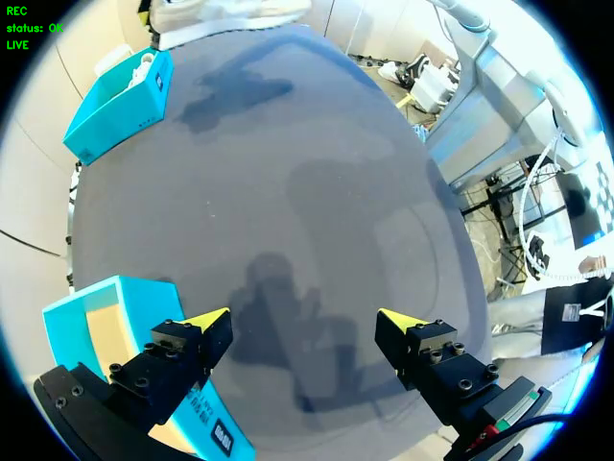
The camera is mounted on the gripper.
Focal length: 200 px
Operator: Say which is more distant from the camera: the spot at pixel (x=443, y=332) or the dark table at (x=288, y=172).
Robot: the dark table at (x=288, y=172)
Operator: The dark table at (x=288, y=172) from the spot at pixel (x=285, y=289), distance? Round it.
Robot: 8 inches
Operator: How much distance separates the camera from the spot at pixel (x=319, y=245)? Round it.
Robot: 13 inches
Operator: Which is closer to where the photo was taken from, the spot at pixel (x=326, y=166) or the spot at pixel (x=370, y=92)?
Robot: the spot at pixel (x=326, y=166)
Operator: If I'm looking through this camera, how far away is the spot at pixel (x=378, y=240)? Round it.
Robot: 14 inches
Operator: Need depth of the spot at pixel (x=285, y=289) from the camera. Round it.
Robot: 12 inches
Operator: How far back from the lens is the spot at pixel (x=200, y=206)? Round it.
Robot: 13 inches
